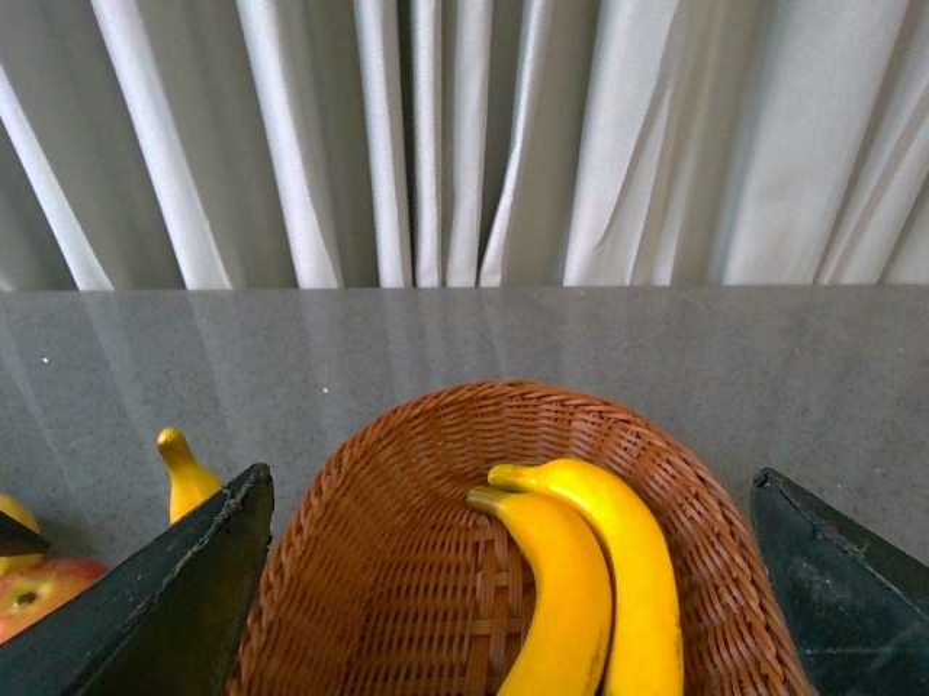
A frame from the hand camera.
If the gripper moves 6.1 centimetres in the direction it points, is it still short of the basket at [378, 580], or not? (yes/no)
Yes.
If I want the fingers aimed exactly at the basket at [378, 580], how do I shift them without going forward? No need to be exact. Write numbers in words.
Left by six centimetres; down by twenty-one centimetres.
